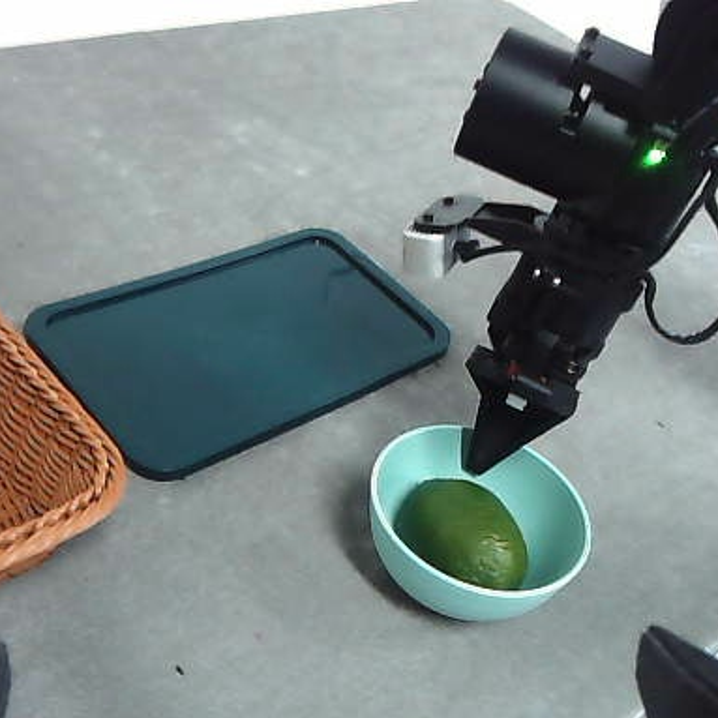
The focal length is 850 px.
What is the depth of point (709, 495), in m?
0.576
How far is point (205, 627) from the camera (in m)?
0.434
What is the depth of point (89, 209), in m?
0.659
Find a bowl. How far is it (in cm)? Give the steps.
Position in the image: (535, 492)
Opposite edges: (372, 523), (589, 523)
Size in pixels = 589 − 372 = 217 px
Actual size ≈ 11.7 cm
Distance = focal length × actual size / size in pixels = 850 × 11.7 / 217 = 45.8 cm
